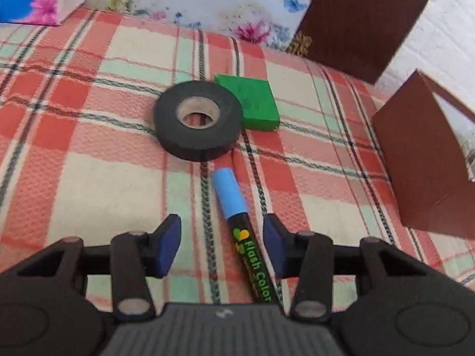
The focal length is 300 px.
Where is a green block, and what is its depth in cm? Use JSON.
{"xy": [255, 96], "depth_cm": 30.1}
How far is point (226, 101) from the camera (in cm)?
25.9
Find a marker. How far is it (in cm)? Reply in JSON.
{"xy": [228, 192], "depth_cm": 21.8}
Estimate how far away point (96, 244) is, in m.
0.172
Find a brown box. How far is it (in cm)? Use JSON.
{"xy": [449, 187], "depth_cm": 23.9}
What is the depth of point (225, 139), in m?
0.237
